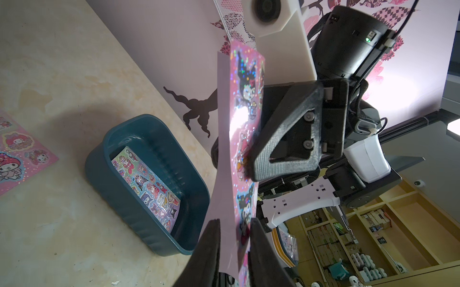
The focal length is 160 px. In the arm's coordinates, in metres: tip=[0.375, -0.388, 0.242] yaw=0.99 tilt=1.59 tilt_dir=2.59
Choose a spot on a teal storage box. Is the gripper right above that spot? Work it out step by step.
Teal storage box: at (142, 133)
Going straight down, the gripper lands: below the image
Error right in the image ≈ -0.058 m
Error up in the image ≈ 0.253 m
Image right, in the arm's axes = (cos(yaw), sin(yaw)) = (cos(0.99), sin(0.99)) = (0.549, 0.836)
Image up, in the arm's axes = (-sin(yaw), cos(yaw)) = (-0.836, 0.549)
Move = error right × image right + error up × image up = -0.058 × (0.549, 0.836) + 0.253 × (-0.836, 0.549) = (-0.243, 0.090) m
Goal = tip + move = (0.375, -0.388) + (-0.243, 0.090) = (0.132, -0.298) m
Distance to move = √((-0.243)² + 0.090²) = 0.259 m
Lined up (within 0.02 m)? 0.259 ≥ 0.02, so no
